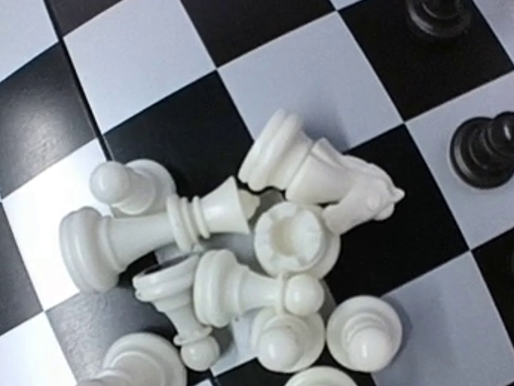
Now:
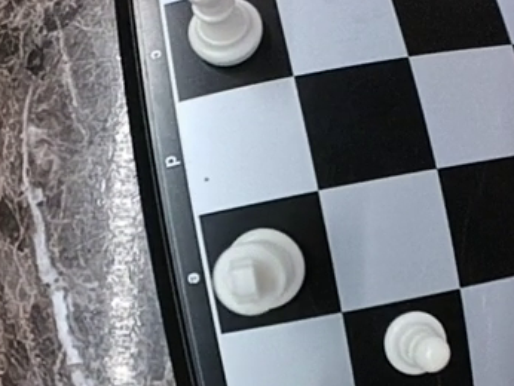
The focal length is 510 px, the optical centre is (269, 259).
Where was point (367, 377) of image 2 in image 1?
out of view
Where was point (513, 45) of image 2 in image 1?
[45, 310]
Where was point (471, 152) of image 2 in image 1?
out of view
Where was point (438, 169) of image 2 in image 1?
out of view
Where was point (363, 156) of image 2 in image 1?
out of view
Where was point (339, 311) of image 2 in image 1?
out of view
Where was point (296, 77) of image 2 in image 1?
out of view
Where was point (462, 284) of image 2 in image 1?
out of view
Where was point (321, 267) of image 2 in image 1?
out of view
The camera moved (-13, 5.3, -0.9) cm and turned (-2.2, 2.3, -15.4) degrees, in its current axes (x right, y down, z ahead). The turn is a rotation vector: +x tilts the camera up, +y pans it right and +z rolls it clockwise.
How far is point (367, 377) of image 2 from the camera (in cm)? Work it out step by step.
Same point in image 1: out of view, so can't triangulate
Depth by eye ≈ 12.8 cm
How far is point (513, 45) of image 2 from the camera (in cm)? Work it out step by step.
Same point in image 1: (45, 310)
Lens distortion: too large to triangulate
Depth by eye ≈ 12.4 cm
